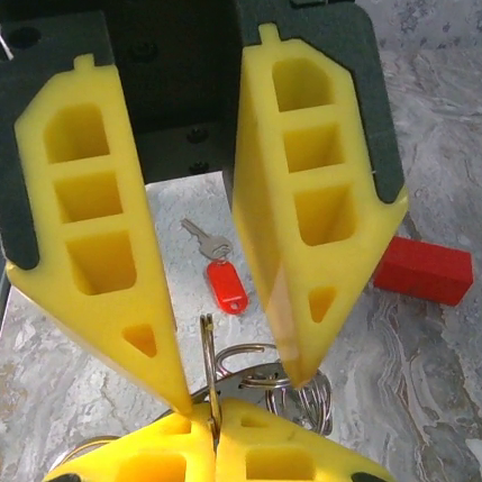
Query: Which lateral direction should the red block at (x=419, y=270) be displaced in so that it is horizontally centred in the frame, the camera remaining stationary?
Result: Left
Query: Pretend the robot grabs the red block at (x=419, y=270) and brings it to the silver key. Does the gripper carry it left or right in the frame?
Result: Left
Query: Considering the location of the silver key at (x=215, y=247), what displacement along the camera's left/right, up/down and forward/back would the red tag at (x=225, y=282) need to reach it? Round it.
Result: 1 centimetre to the left / 3 centimetres up / 3 centimetres forward
